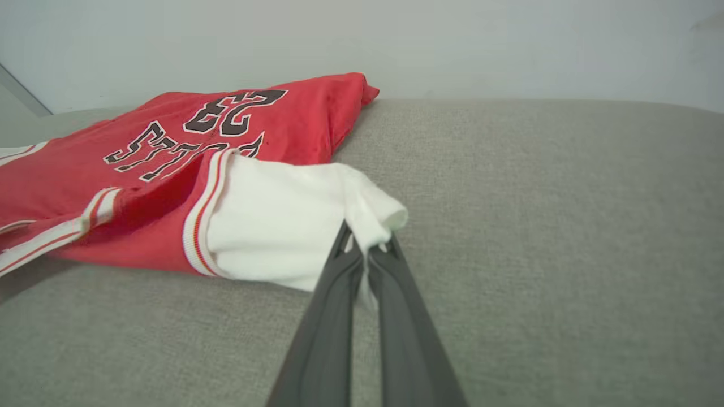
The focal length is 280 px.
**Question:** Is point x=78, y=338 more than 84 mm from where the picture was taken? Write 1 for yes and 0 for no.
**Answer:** 1

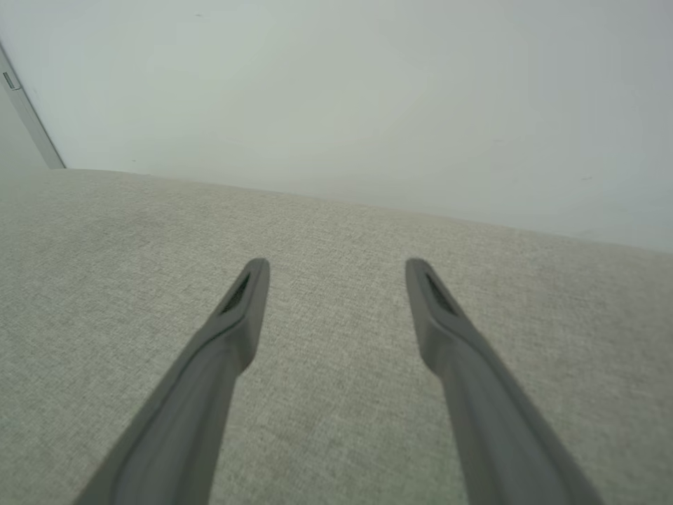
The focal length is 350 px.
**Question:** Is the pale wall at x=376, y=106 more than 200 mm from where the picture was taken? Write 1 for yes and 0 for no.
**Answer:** 1

